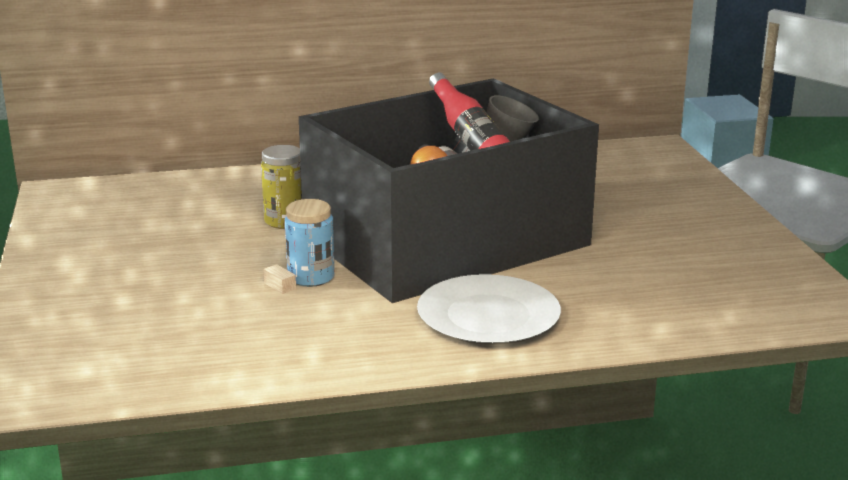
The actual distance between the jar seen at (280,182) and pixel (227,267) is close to 0.19 meters.
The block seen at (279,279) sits 1.89 meters from the camera.
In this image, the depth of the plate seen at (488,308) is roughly 1.85 meters.
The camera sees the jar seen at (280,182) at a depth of 2.08 meters.
